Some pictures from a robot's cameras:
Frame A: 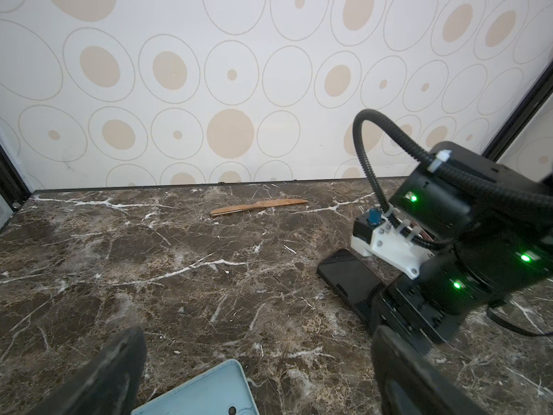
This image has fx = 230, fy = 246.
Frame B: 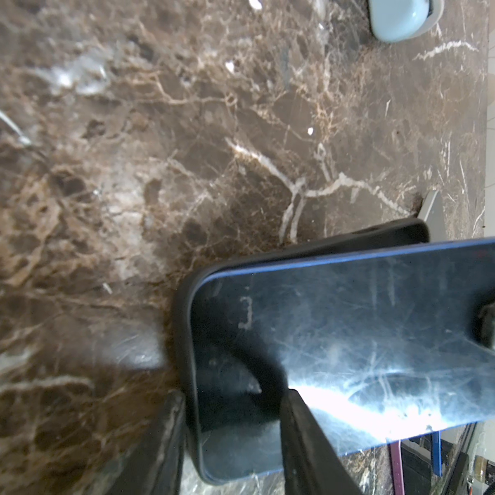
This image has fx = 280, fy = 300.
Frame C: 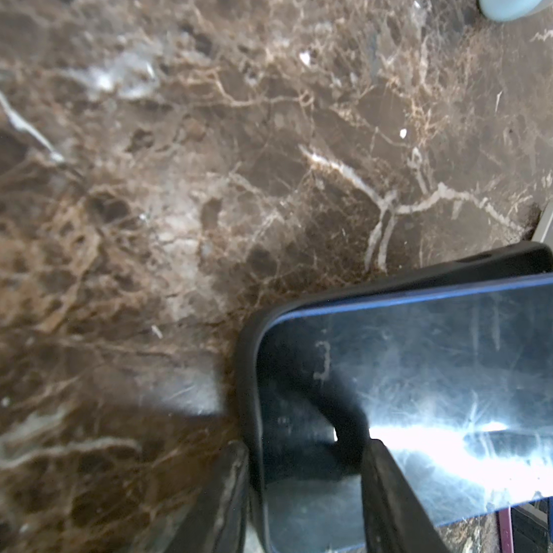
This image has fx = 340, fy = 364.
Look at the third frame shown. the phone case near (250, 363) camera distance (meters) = 0.09
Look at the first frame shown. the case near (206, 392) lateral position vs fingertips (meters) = 0.05 left
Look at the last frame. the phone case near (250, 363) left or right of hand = left
